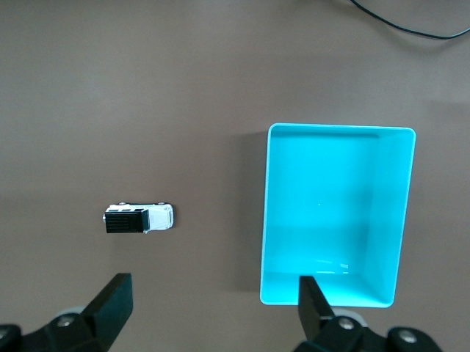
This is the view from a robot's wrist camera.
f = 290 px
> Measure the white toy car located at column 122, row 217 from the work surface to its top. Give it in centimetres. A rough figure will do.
5 centimetres
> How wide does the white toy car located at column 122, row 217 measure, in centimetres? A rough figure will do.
5 centimetres
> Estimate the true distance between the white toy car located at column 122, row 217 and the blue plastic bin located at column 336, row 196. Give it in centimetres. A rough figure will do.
42 centimetres
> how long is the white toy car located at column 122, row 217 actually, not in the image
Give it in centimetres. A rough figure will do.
13 centimetres
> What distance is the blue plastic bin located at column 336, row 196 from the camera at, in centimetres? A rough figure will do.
58 centimetres
